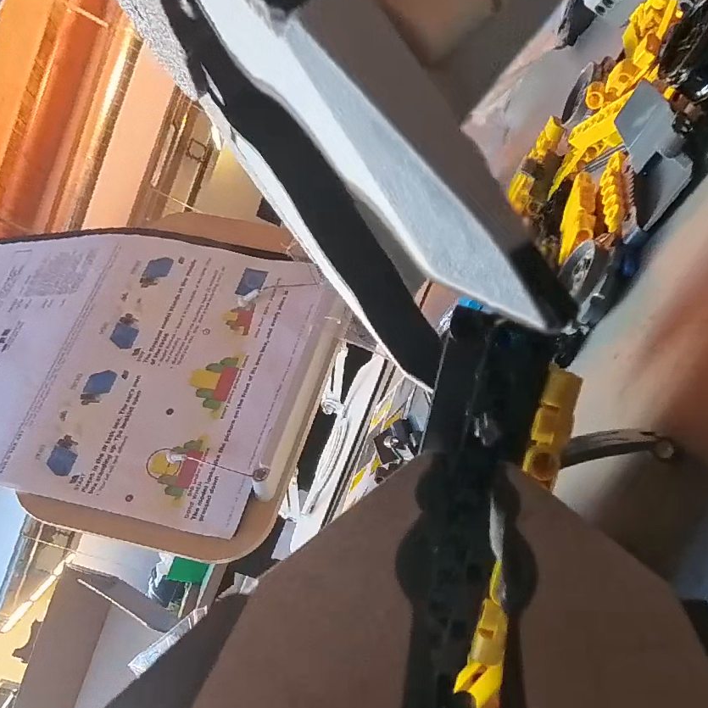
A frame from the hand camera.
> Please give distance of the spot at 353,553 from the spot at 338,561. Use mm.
3
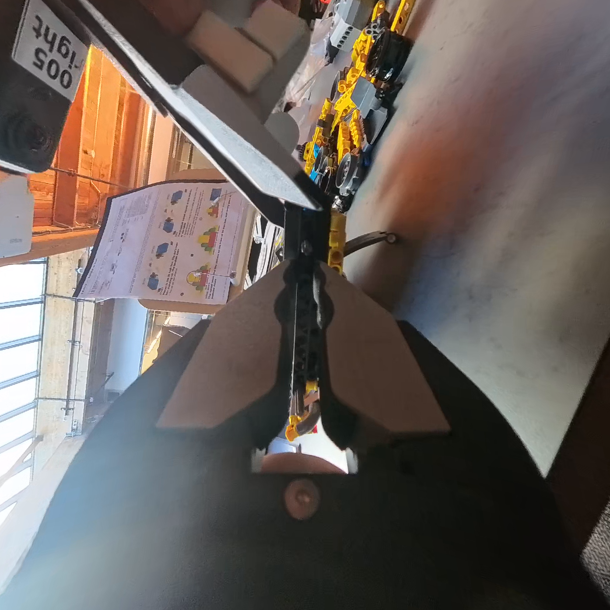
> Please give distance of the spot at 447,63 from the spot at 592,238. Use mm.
141
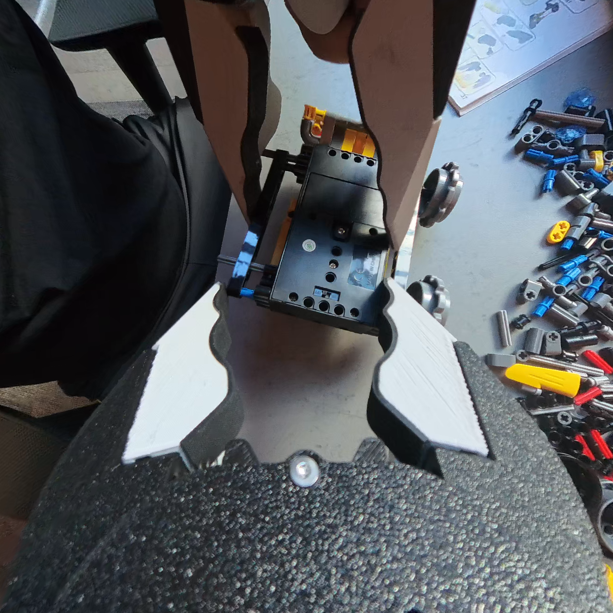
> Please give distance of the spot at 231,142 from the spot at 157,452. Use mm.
130
